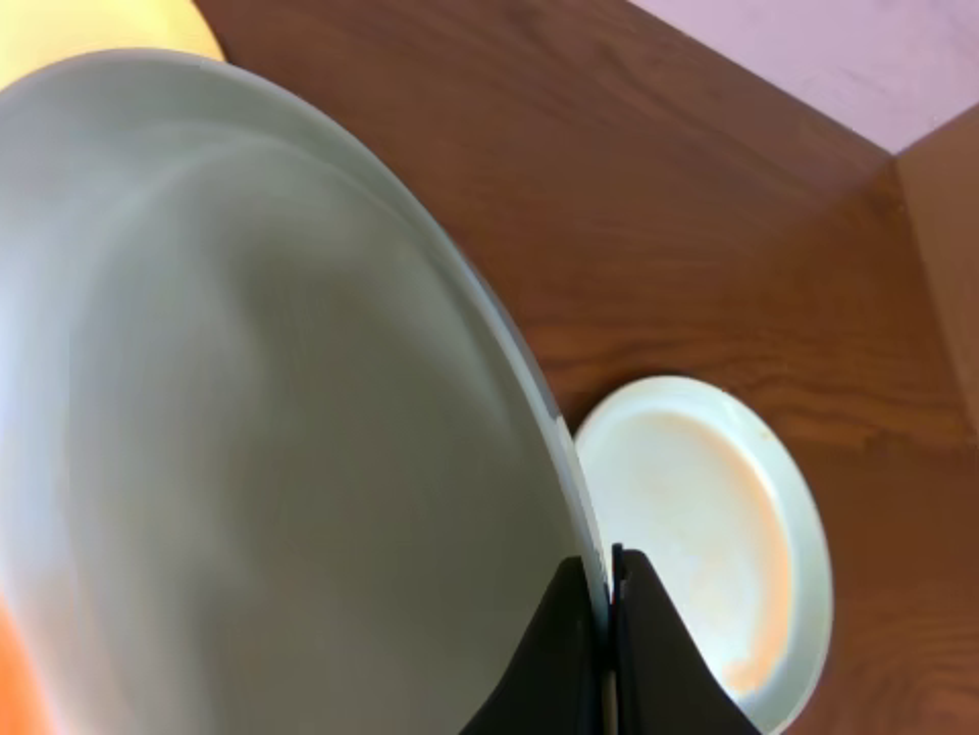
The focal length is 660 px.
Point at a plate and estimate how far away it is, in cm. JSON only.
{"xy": [702, 501], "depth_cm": 37.5}
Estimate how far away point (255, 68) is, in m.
0.320
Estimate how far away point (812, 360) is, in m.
0.498
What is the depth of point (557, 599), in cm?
7.8
